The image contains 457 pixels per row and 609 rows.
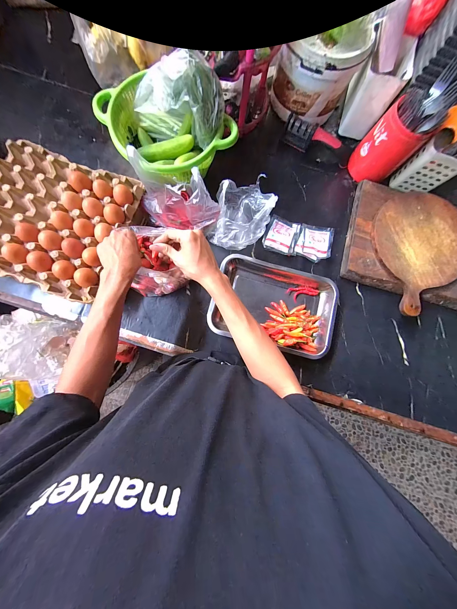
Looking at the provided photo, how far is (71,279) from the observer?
1.453ft

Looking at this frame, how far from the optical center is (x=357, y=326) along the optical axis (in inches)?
22.50

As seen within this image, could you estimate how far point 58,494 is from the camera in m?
0.152

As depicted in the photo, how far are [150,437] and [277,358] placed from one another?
23.1cm

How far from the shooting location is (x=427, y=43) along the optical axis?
0.478 meters

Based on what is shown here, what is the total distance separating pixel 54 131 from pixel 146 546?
2.922 ft

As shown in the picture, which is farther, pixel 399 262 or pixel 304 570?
pixel 399 262

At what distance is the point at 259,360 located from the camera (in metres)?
0.370

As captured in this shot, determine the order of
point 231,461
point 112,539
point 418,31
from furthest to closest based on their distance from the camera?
point 418,31
point 231,461
point 112,539

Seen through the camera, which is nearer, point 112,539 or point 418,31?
point 112,539

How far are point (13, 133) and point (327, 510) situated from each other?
979 millimetres

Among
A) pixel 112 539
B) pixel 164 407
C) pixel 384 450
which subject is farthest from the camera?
pixel 384 450

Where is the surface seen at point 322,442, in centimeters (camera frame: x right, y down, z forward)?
(10.0, 14.7, 22.9)

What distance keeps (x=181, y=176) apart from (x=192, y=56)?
19.1 centimetres

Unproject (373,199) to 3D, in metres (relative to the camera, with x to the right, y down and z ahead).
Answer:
(0.395, -0.286, 0.589)

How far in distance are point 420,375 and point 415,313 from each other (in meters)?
0.165

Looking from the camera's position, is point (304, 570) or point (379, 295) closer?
point (304, 570)

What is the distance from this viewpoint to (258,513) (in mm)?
164

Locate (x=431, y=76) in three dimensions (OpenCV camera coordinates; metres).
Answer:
(0.433, -0.486, 0.460)

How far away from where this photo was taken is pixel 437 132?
49.0 centimetres

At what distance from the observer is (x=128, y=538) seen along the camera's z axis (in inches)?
5.24

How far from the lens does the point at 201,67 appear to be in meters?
0.399

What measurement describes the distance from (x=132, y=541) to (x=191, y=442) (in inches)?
3.04
